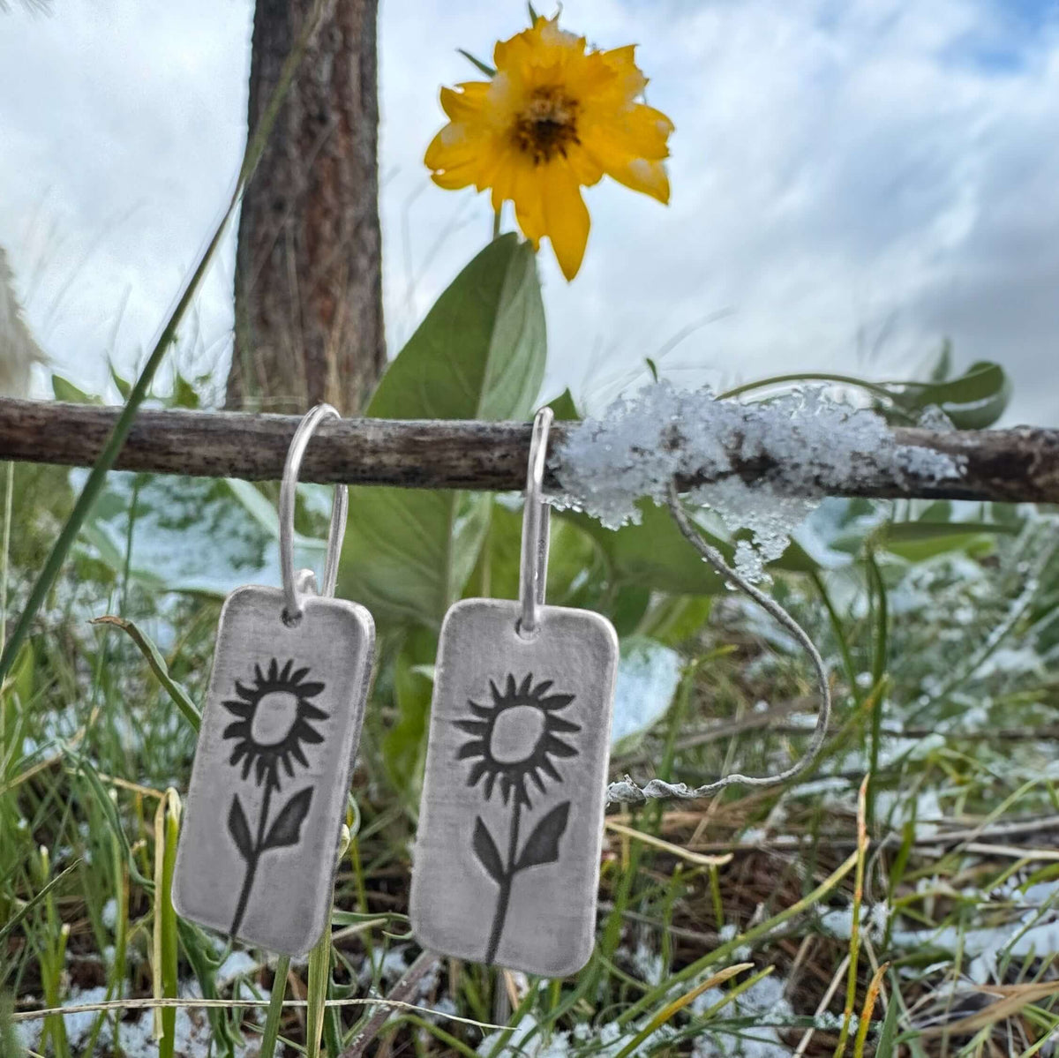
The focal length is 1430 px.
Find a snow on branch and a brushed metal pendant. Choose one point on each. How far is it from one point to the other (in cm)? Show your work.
Snow on branch: pixel (736, 461), depth: about 10.9 cm
Brushed metal pendant: pixel (279, 747), depth: about 10.1 cm
Difference in the image plane: about 3.9 cm
Depth difference = 10.9 - 10.1 = 0.8 cm
Distance = sqrt(difference in the image plane^2 + depth difference^2) = sqrt(3.9^2 + 0.8^2) = 4.0 cm
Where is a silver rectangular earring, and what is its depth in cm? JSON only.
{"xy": [517, 768], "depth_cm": 9.9}
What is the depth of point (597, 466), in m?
0.107
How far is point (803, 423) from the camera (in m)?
0.108
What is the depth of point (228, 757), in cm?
10.2
